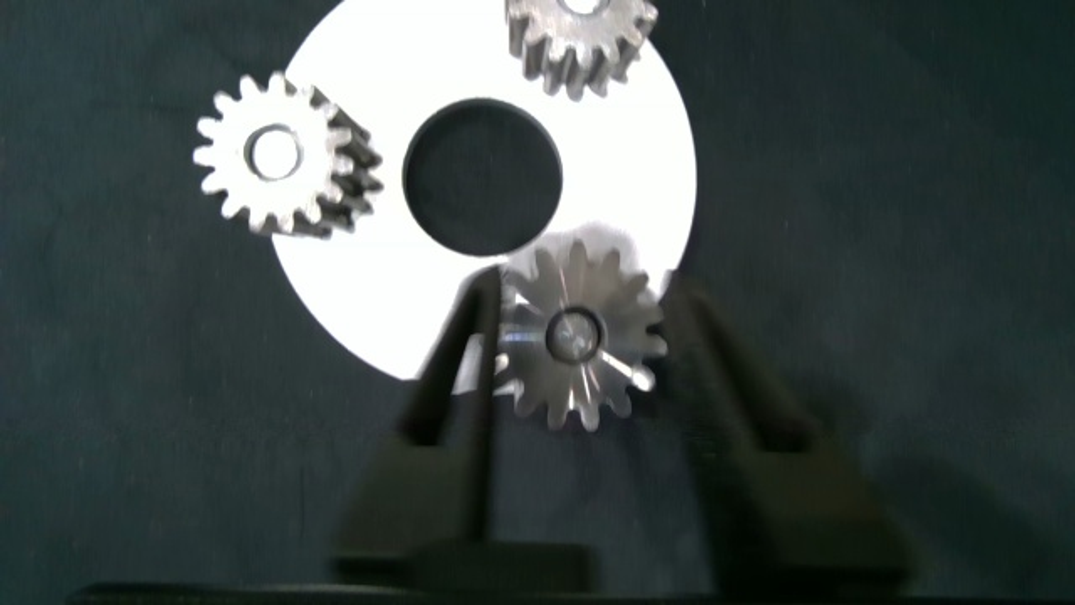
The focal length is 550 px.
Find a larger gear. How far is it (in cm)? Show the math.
Pixel: (578, 336)
Endpoints: (576, 411), (591, 259)
Apparent size = √((591 - 576)² + (411 - 259)²) = 153 px
Physical size ≈ 3.6 cm
Depth = focal length × physical size / apparent size = 550 × 3.6 / 153 = 12.9 cm
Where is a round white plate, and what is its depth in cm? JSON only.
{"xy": [372, 311], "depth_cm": 17.0}
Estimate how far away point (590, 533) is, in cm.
18.5
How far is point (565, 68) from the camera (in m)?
0.157
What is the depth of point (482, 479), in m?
0.077
